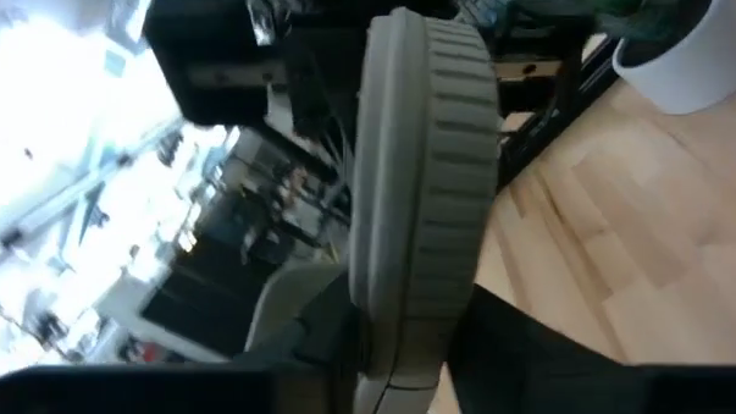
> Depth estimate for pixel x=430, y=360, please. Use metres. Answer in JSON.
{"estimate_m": 0.087}
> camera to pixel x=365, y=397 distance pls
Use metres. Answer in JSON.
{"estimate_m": 0.092}
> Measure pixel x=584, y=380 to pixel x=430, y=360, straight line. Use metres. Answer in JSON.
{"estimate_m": 0.045}
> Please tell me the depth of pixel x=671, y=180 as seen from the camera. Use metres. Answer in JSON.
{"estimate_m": 0.364}
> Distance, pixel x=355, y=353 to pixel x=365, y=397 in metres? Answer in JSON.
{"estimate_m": 0.020}
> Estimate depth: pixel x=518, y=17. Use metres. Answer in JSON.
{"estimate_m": 0.171}
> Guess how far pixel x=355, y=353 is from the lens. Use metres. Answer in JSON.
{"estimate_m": 0.080}
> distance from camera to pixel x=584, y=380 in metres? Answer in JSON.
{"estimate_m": 0.046}
